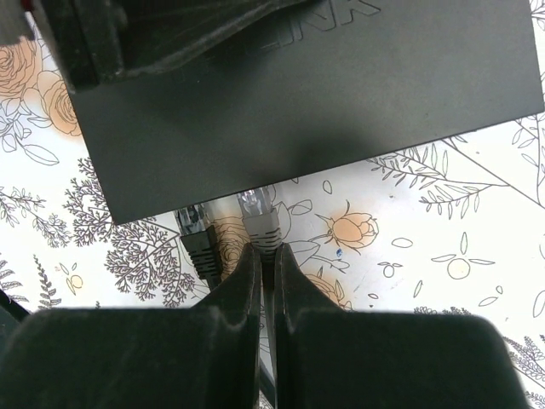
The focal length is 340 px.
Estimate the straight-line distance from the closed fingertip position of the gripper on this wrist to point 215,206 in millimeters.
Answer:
32

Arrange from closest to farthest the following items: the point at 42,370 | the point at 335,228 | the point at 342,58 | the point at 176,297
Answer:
1. the point at 42,370
2. the point at 342,58
3. the point at 335,228
4. the point at 176,297

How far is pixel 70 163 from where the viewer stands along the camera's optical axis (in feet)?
0.537

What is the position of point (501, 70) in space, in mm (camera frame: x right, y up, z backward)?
(70, 42, -101)

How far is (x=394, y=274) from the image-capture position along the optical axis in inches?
5.70

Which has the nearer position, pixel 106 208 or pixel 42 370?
pixel 42 370

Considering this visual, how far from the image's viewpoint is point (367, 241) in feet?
0.473

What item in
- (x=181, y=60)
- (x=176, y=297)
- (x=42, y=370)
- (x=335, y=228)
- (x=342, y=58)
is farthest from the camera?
(x=176, y=297)

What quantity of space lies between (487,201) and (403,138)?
5.2cm

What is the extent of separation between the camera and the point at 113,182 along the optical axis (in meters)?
0.131

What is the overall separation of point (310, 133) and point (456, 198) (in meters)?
0.068

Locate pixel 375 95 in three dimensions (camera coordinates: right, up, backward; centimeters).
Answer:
(3.4, 3.7, -10.9)

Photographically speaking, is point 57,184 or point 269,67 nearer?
point 269,67

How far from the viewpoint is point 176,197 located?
12.8 cm

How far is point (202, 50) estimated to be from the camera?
0.072 meters

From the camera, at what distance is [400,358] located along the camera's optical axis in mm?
31

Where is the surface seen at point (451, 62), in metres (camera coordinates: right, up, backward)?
(0.056, 0.045, -0.103)

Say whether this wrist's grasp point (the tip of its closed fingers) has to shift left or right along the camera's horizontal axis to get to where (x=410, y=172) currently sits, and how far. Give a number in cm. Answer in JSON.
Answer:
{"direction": "right", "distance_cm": 5.8}

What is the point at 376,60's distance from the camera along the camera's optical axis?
0.348 feet

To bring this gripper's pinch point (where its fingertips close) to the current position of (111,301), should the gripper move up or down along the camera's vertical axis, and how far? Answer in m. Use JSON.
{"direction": "down", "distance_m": 0.030}

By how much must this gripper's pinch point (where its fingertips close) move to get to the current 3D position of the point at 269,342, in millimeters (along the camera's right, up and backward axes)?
(0, -44, -8)

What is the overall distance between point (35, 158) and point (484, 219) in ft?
0.690

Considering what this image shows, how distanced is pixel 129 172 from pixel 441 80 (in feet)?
0.376

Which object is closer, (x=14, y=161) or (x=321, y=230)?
(x=321, y=230)

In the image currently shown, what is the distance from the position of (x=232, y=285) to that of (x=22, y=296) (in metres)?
0.161

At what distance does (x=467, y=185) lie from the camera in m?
0.133
